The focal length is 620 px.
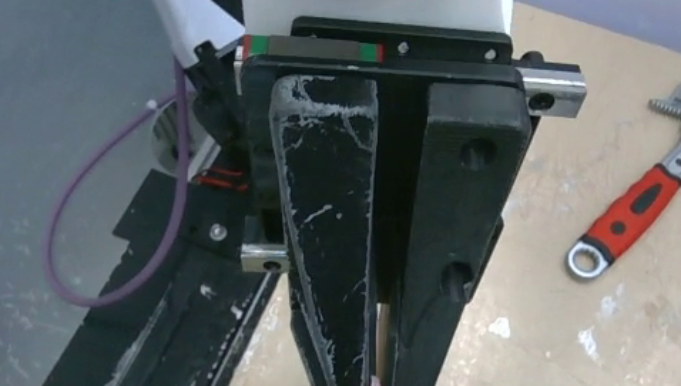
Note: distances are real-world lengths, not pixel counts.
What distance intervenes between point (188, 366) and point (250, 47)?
0.385 metres

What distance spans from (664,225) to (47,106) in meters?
0.555

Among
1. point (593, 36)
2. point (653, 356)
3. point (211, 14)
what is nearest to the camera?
point (211, 14)

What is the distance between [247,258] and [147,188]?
1.194 ft

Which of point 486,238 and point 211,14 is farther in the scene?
point 211,14

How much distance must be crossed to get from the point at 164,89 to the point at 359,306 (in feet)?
1.601

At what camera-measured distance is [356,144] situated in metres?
0.129

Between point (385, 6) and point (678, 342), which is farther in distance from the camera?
point (678, 342)

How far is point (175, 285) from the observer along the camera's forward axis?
0.500 metres

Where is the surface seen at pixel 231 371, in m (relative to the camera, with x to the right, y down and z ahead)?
(-0.082, 0.136, 0.471)

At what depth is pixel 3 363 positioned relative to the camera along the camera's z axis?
47.4 cm

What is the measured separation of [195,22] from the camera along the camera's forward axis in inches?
16.08

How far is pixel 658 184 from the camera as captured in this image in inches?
20.26

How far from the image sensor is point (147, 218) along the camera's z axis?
1.729ft

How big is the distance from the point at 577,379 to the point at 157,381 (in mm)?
320

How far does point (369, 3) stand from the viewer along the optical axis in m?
0.137

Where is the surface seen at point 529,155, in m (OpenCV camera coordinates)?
(0.171, -0.033, 0.550)

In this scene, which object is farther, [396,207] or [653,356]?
[653,356]

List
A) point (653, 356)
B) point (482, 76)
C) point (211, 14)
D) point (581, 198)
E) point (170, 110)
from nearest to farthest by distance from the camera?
point (482, 76), point (211, 14), point (653, 356), point (581, 198), point (170, 110)

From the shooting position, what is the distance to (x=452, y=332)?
0.147 m

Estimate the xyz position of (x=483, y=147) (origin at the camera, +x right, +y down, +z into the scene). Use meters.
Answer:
(0.031, -0.010, 0.131)

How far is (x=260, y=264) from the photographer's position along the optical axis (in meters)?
0.203

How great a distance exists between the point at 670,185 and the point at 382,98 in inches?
18.56
